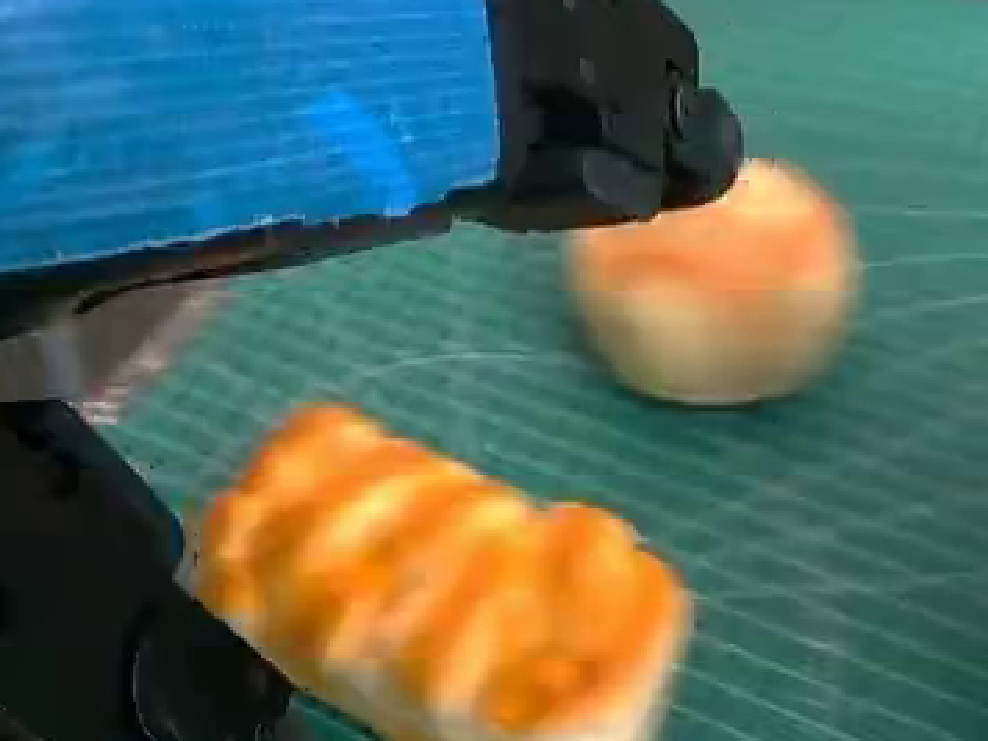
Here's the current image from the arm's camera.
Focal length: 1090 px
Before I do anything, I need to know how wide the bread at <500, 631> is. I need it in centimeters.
5.9 centimeters
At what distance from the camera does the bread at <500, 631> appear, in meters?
Maybe 0.215 meters.
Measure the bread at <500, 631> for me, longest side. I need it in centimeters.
I'd put the bread at <500, 631> at 10.7 centimeters.
